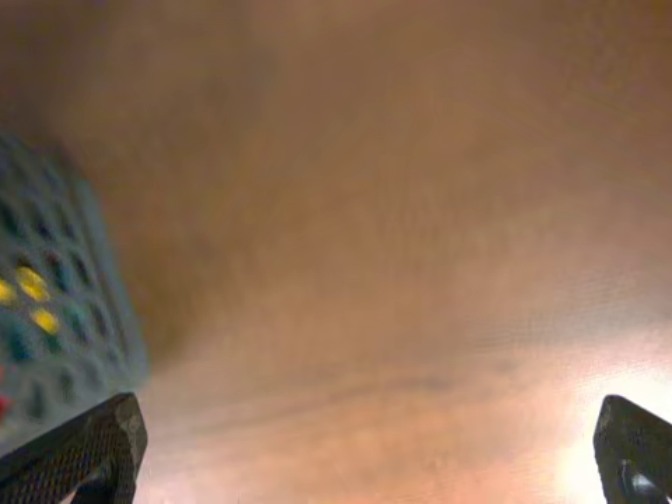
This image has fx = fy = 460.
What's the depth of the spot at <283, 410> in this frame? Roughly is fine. approx. 357 mm
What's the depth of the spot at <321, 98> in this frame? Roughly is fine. approx. 334 mm
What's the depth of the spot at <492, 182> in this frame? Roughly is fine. approx. 310 mm
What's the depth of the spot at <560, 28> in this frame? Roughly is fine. approx. 293 mm
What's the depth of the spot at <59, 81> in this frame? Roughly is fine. approx. 383 mm
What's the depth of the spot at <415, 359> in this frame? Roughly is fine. approx. 330 mm
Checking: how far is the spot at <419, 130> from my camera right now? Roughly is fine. approx. 319 mm
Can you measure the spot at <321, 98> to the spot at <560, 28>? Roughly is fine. approx. 172 mm
